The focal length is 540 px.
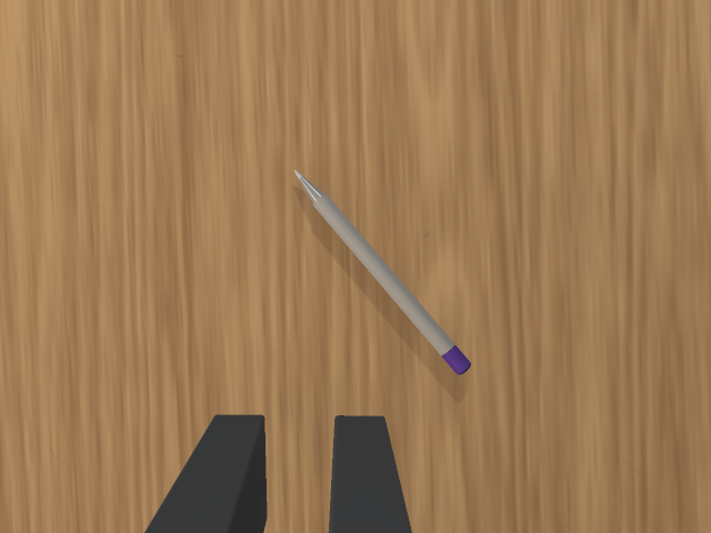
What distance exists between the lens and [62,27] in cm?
26.1

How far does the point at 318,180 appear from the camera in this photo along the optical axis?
0.802 feet

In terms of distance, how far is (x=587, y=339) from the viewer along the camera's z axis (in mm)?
229

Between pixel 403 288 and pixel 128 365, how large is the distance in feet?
0.456

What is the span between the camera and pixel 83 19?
25.9 cm

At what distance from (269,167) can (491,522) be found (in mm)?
187

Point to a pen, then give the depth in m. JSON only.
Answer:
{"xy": [387, 278], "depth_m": 0.233}

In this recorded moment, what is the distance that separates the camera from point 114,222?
0.851 ft

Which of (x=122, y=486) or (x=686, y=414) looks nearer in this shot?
(x=686, y=414)

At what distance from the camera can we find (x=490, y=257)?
0.234 meters

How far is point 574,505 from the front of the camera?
0.760ft

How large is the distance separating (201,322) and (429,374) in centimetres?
10.9

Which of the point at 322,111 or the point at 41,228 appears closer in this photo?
the point at 322,111

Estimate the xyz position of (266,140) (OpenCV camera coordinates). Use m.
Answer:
(-0.041, -0.058, 0.248)

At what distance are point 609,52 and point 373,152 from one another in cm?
10.6

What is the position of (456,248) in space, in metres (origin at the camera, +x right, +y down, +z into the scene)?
(0.044, -0.008, 0.236)

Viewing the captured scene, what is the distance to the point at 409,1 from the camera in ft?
0.776
